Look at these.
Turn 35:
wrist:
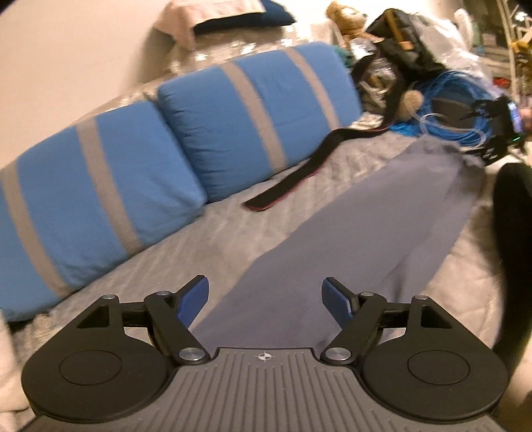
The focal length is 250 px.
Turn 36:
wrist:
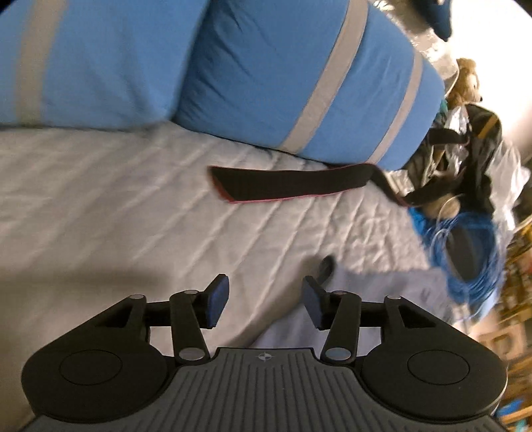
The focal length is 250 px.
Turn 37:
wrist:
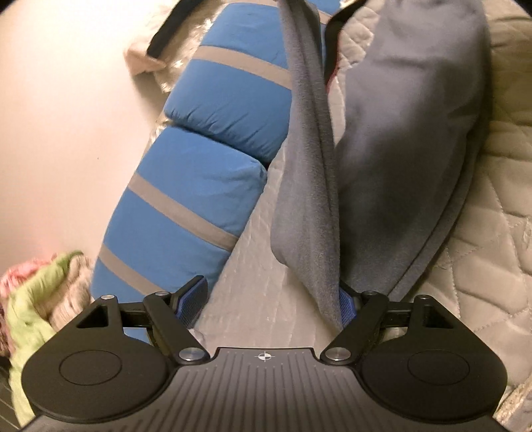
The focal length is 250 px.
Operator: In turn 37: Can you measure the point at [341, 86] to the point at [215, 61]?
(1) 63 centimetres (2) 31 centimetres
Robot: 2
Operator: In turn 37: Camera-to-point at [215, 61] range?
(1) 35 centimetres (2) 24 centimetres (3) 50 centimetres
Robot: 3
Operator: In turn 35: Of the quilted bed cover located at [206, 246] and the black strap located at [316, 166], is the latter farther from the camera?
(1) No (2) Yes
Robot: 2
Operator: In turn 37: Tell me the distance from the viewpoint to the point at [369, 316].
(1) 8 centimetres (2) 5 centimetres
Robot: 1
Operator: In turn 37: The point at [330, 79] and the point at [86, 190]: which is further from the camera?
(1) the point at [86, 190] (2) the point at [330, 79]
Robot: 1
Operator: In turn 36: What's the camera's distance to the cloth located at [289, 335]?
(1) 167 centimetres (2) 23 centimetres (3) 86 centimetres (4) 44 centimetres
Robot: 2
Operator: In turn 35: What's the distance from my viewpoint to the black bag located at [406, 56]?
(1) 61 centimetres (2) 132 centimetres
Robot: 1
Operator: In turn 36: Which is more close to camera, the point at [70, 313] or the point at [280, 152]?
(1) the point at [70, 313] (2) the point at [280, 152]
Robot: 1
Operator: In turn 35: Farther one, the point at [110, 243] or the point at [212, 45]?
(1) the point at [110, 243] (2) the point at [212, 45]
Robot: 2
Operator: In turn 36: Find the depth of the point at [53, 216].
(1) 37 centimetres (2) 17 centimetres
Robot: 2
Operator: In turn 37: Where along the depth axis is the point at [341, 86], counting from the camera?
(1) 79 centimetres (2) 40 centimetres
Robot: 2
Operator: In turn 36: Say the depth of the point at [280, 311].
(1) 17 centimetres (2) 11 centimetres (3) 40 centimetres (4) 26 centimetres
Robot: 4
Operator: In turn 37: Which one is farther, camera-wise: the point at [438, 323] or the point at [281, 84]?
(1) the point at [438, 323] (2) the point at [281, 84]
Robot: 2
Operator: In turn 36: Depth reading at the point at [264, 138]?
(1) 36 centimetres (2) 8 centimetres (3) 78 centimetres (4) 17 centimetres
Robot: 1
